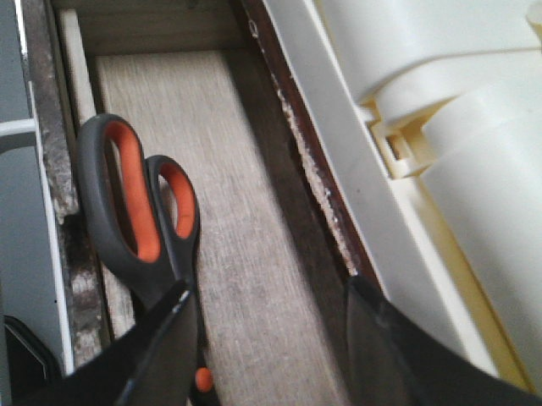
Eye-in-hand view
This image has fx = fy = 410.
Prompt: Looking at this photo, what's the depth of the spot at (442,189)? Roughly is fine.
Response: 12 cm

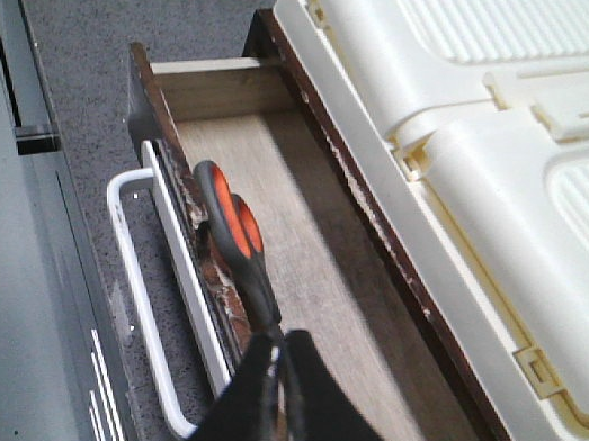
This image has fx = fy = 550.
Prompt: Looking at this photo, what's the depth of the spot at (381,252)? Roughly is fine.
Response: 30 cm

